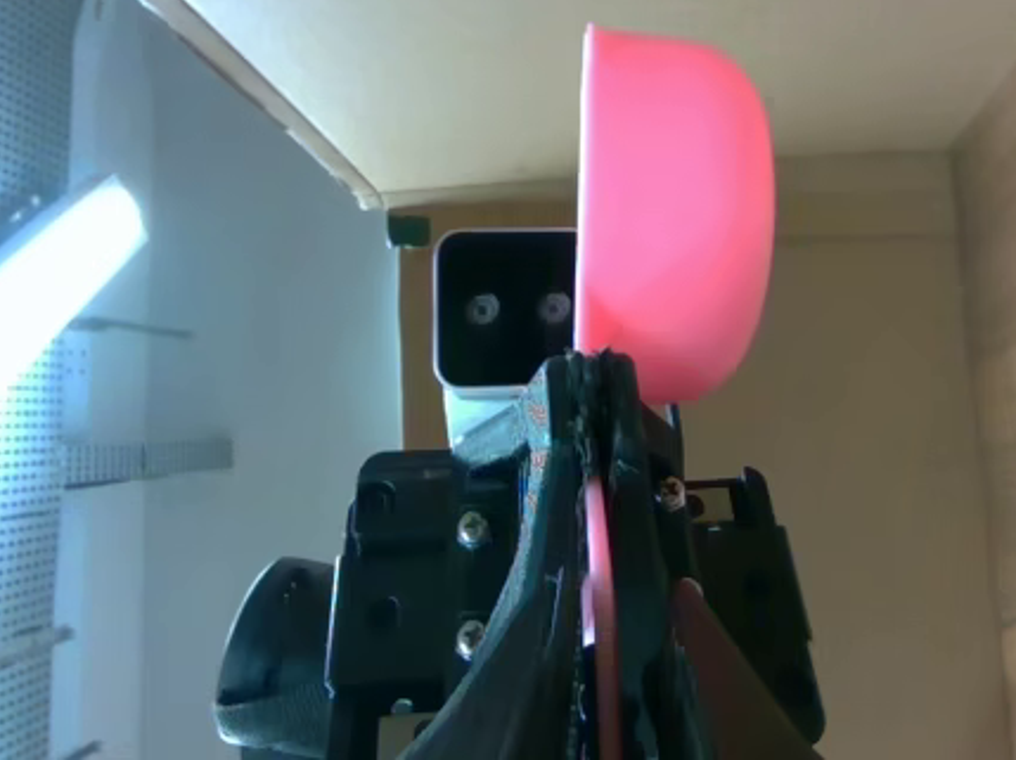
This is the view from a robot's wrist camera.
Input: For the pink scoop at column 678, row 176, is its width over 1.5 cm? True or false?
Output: True
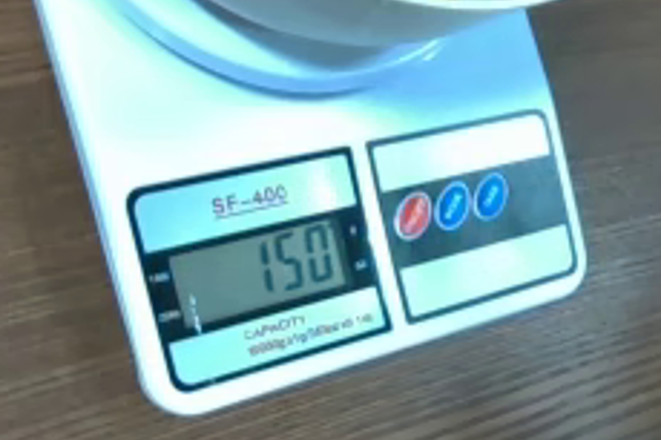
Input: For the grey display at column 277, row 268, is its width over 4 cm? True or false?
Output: False
